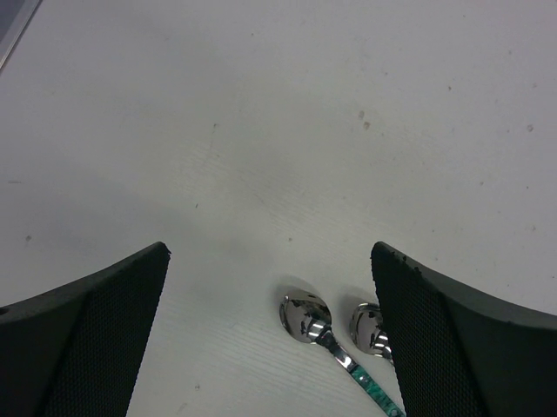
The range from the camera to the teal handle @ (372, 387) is 31 cm.
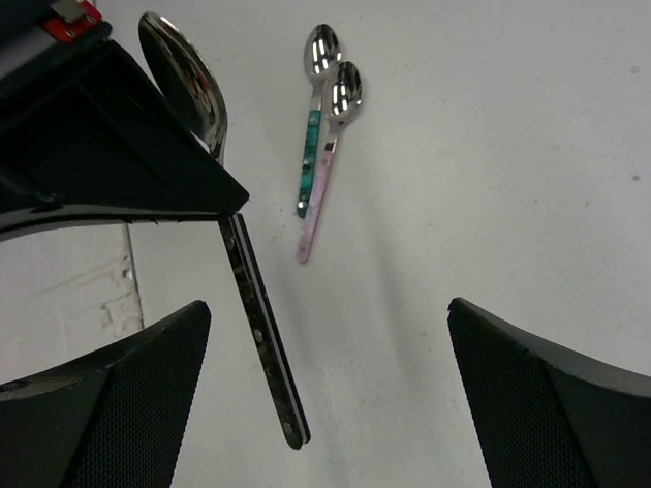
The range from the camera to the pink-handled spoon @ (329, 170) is 42 cm.
